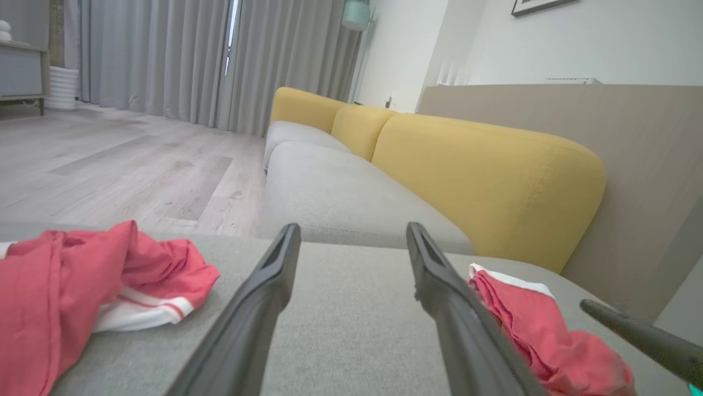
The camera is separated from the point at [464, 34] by 1.77 m.
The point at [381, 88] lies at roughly 2.50 m from the camera.
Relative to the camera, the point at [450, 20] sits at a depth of 1.72 m.
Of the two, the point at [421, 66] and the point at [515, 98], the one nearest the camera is the point at [515, 98].
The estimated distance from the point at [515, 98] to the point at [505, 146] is 0.51 m.
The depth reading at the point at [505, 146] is 0.80 m.
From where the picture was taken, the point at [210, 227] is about 1.09 m away.
